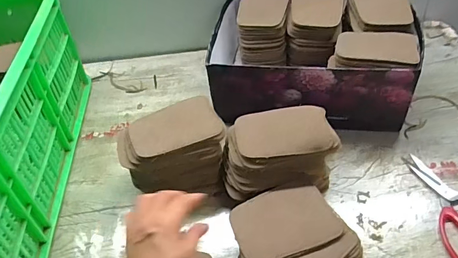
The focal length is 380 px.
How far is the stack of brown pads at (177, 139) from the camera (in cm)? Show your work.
Edge pixels: (117, 144), (222, 144)
Physical size ≈ 15.1 cm
Size in pixels = 222 − 117 = 105 px
Distance = focal length × physical size / size in pixels = 380 × 15.1 / 105 = 54.6 cm
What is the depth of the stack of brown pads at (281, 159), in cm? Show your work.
Edge pixels: (224, 145), (339, 145)
Physical size ≈ 15.7 cm
Size in pixels = 339 − 224 = 115 px
Distance = focal length × physical size / size in pixels = 380 × 15.7 / 115 = 51.9 cm
